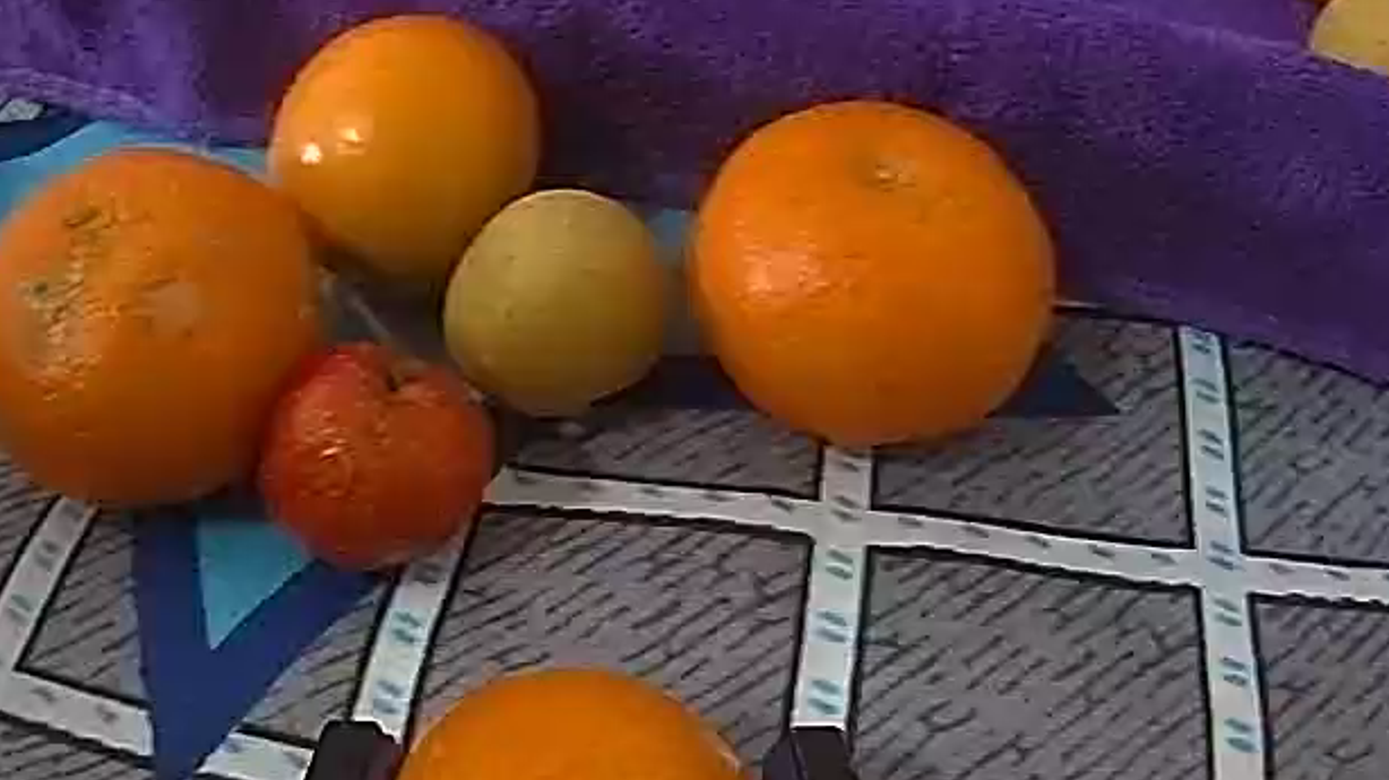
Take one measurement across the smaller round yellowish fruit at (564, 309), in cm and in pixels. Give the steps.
True size ≈ 2.3 cm
Endpoints: (485, 230), (635, 380)
Size in pixels = √((635 - 485)² + (380 - 230)²) = 212 px
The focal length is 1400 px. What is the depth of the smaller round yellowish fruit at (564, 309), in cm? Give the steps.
Depth = focal length · true size / size in pixels = 1400 · 2.3 / 212 = 15.2 cm
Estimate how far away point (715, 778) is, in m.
0.104
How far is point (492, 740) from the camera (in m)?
0.106
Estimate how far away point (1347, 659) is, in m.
0.130
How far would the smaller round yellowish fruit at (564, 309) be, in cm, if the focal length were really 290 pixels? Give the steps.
Depth = focal length · true size / size in pixels = 290 · 2.3 / 212 = 3.1 cm
